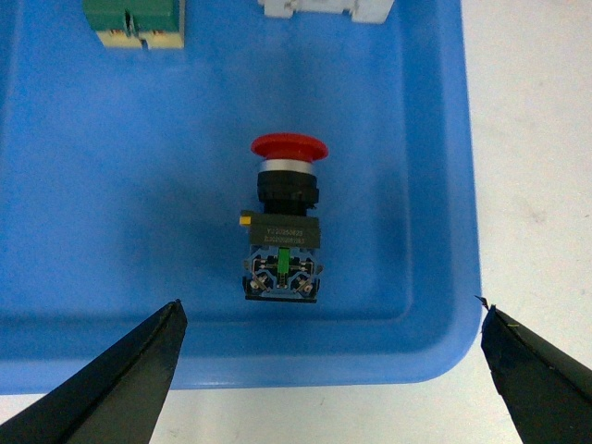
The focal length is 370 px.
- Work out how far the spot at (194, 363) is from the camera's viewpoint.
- 155 millimeters
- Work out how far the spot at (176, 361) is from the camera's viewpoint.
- 96 millimeters
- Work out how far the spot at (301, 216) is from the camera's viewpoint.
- 166 millimeters
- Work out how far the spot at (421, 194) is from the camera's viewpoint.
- 194 millimeters
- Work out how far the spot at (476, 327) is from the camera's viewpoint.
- 167 millimeters
